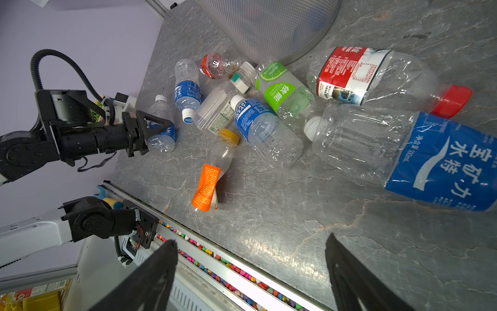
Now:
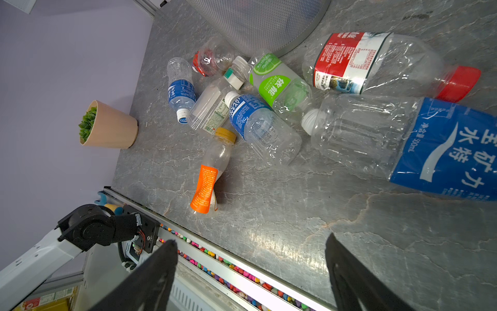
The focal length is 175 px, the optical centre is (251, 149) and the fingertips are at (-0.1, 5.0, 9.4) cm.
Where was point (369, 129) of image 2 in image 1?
[367, 138]
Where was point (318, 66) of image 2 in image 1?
[322, 76]
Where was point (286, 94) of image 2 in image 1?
[290, 101]
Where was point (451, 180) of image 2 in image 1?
[442, 190]
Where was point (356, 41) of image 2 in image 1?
[359, 55]
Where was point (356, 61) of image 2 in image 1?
[358, 74]
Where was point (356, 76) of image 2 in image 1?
[358, 88]
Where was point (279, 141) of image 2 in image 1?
[282, 145]
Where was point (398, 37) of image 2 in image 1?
[398, 54]
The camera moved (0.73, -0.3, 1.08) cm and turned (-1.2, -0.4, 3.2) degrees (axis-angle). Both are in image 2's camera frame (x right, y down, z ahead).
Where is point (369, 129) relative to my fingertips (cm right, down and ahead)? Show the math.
In image 1: (367, 138)
Lens distortion: small
Without the rotation = (367, 138) rotated by (1.2, 0.4, -3.2) degrees = (368, 128)
Parallax in x = 368 - 369 = -1 px, too small to triangulate
Depth by eye ≈ 19.6 cm
Right of the camera = (x - centre x) × depth / focal length = (369 - 251) × 19.6 / 175 = 13.2 cm
Down from the camera = (y - centre y) × depth / focal length = (129 - 149) × 19.6 / 175 = -2.2 cm
Offset = (right, down, depth) - fingertips = (13.2, -2.2, 19.6) - (-0.1, 5.0, 9.4) = (13.3, -7.2, 10.2) cm
Between the fingers? no
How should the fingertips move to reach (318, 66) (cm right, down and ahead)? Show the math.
In image 1: (322, 76)
Lens distortion: small
Without the rotation = (322, 76) rotated by (1.2, 0.4, -3.2) degrees = (320, 68)
Parallax in x = 320 - 318 = 2 px, too small to triangulate
Depth by eye ≈ 23.2 cm
Right of the camera ≈ 8.9 cm
Down from the camera ≈ -10.4 cm
Offset = (right, down, depth) - fingertips = (8.9, -10.4, 23.2) - (-0.1, 5.0, 9.4) = (9.0, -15.4, 13.8) cm
Between the fingers? no
